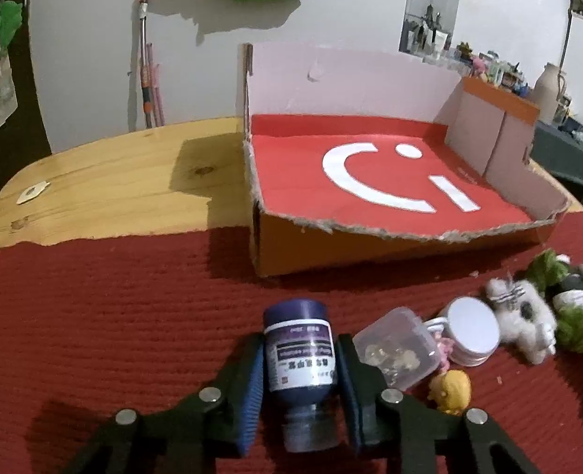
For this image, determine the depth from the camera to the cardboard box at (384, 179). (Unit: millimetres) Relative to the camera, the cardboard box at (384, 179) sits at a depth of 246 mm.
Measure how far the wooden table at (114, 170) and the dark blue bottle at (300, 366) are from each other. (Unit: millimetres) The 3D distance between the wooden table at (114, 170) and the dark blue bottle at (300, 366) comes to 292 mm.
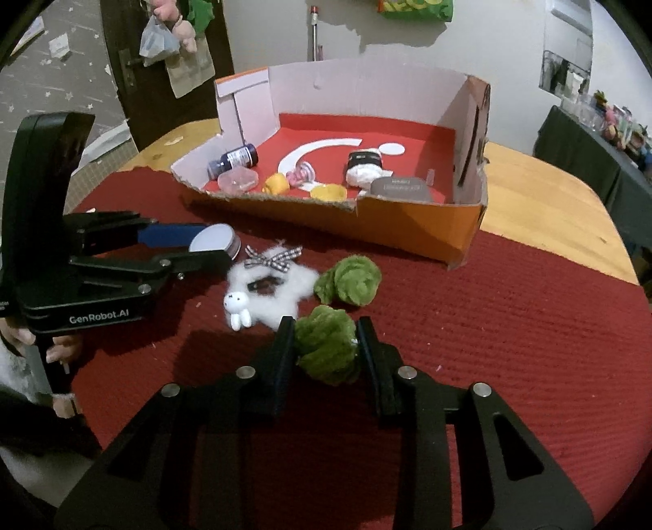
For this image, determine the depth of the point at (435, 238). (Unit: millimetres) Relative to the camera, the point at (435, 238) sits at a depth of 142 mm.
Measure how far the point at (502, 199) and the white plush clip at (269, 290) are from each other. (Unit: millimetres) The 3D distance between the point at (502, 199) and the white plush clip at (269, 290) comes to 244 mm.
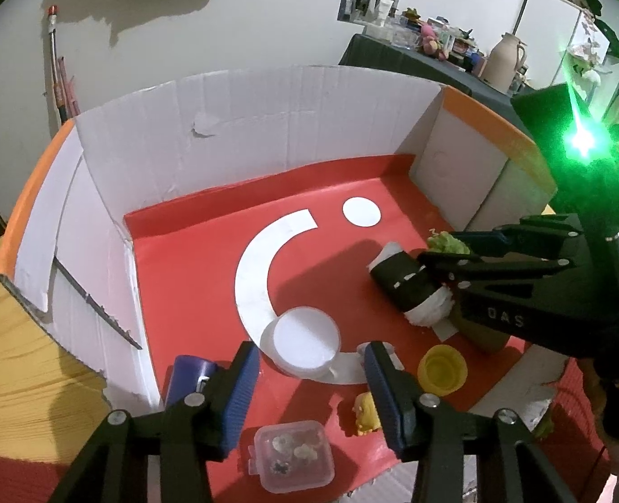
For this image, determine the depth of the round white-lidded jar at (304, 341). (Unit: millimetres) Relative to the camera, the round white-lidded jar at (304, 341) sits at a depth of 138 mm.
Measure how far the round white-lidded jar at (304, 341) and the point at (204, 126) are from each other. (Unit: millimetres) The 3D distance between the round white-lidded jar at (304, 341) and the point at (204, 126) comes to 139 mm.
